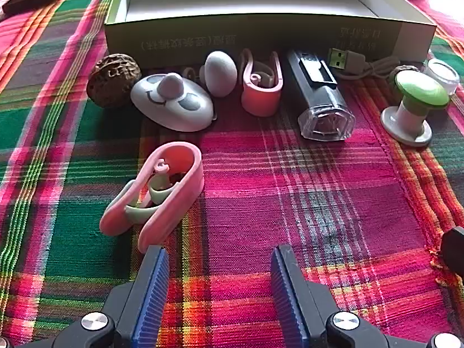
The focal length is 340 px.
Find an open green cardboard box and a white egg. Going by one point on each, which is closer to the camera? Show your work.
Open green cardboard box: pixel (264, 29), depth ≈ 20.3 cm
White egg: pixel (221, 72), depth ≈ 18.1 cm
Depths: 18.1 < 20.3
Answer: white egg
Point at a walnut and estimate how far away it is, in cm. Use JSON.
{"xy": [113, 78], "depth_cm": 17.0}
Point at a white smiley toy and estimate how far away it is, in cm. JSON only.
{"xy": [172, 102], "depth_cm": 16.3}
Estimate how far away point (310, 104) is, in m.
0.16
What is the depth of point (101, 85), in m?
0.17
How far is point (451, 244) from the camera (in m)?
0.12
